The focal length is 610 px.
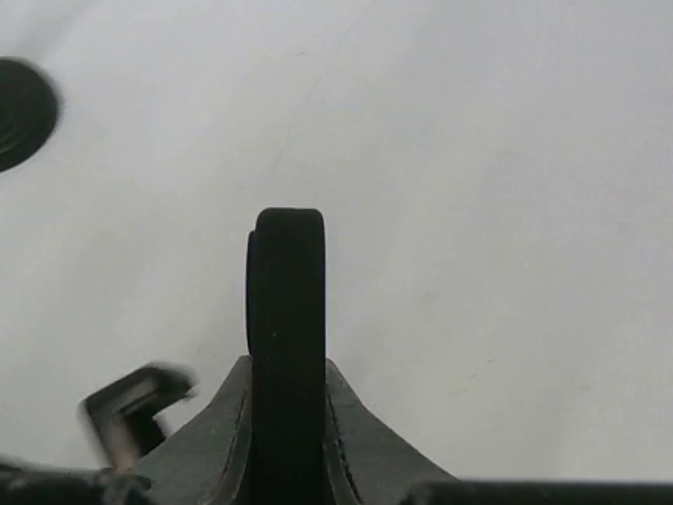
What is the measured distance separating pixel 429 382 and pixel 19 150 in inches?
13.52

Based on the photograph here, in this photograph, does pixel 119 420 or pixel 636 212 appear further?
pixel 636 212

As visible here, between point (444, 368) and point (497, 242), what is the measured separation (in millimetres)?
98

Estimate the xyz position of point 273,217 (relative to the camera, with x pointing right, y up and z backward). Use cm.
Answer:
(-1.1, 0.6, -10.9)

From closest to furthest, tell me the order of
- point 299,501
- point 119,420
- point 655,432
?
1. point 299,501
2. point 119,420
3. point 655,432

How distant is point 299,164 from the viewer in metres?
0.449

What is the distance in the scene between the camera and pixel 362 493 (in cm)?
7.0

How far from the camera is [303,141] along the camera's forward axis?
46.1cm

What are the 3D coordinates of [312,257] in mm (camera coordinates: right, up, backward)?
(-4, -1, -105)

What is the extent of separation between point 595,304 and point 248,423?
33.8 cm

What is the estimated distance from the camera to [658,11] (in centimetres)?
52.5

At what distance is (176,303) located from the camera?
15.35 inches

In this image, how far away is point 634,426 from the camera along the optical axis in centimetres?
34.8

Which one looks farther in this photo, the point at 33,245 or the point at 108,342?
the point at 33,245

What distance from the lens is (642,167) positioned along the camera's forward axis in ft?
1.457

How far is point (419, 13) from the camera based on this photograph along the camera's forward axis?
531 millimetres

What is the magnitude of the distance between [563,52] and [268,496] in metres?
0.493

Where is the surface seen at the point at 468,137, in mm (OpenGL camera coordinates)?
(95, 83, -460)

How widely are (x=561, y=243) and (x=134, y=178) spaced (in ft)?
0.988

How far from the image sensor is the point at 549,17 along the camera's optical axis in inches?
20.67

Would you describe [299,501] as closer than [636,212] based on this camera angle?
Yes

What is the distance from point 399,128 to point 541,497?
0.446 meters

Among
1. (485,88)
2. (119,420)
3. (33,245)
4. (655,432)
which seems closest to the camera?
(119,420)
